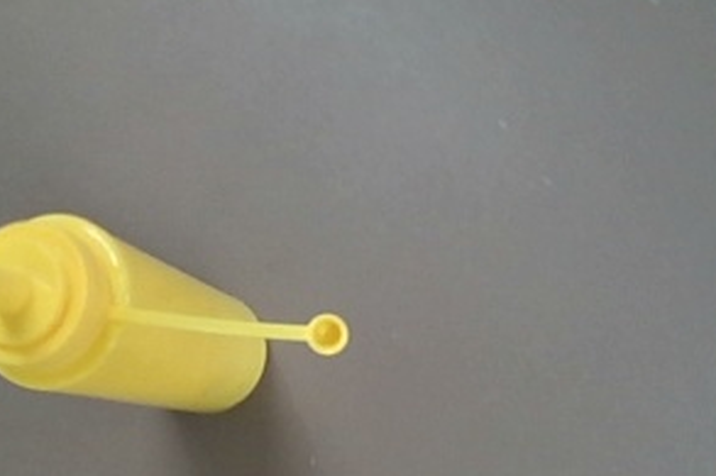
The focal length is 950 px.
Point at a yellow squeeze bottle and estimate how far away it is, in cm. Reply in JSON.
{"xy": [101, 320], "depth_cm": 24.1}
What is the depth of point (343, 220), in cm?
37.7
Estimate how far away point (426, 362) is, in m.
0.36
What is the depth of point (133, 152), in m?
0.41
